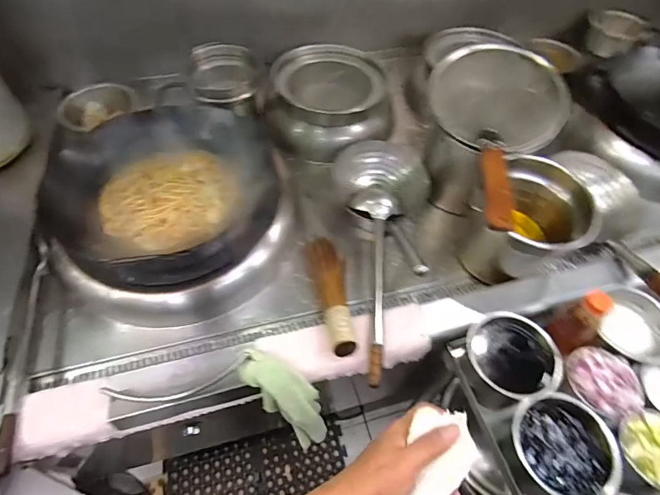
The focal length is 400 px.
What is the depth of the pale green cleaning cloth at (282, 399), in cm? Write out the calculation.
Edge pixels: (244, 352), (325, 437)
Real size ≈ 21.1 cm
Apparent size = √((325 - 244)² + (437 - 352)²) = 117 px
Depth = focal length × real size / apparent size = 400 × 21.1 / 117 = 72.1 cm
